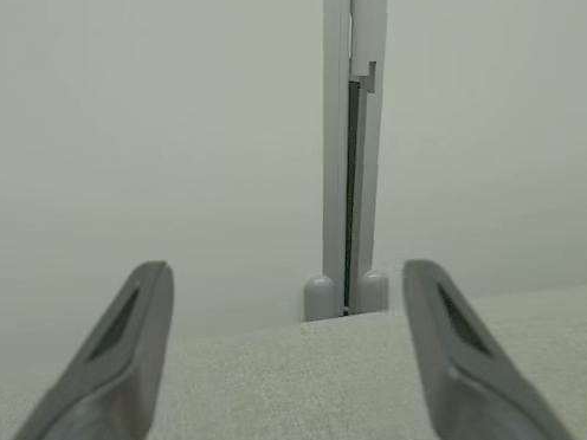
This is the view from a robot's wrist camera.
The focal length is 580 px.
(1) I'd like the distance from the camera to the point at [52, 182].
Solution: Maybe 64.5 cm.
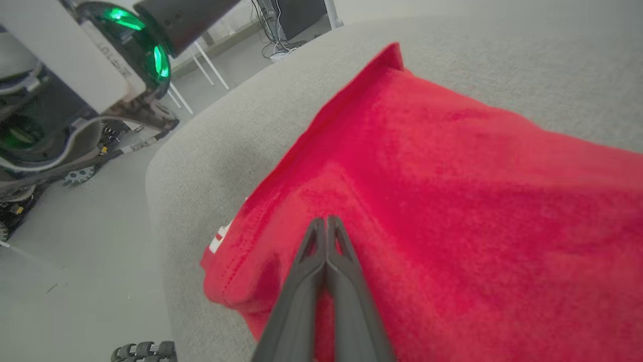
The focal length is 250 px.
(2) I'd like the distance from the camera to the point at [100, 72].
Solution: Maybe 9.5 cm.
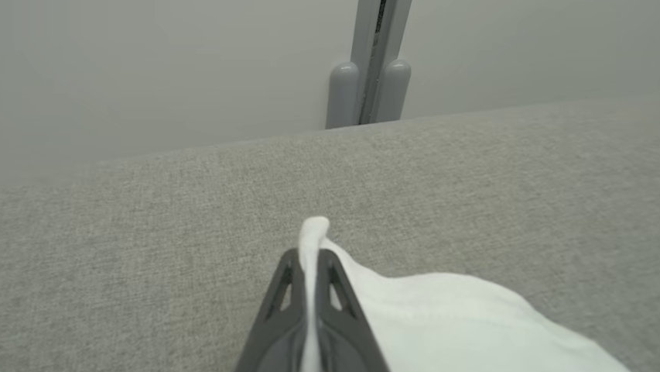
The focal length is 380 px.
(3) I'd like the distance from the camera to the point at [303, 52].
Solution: Maybe 50.4 cm.
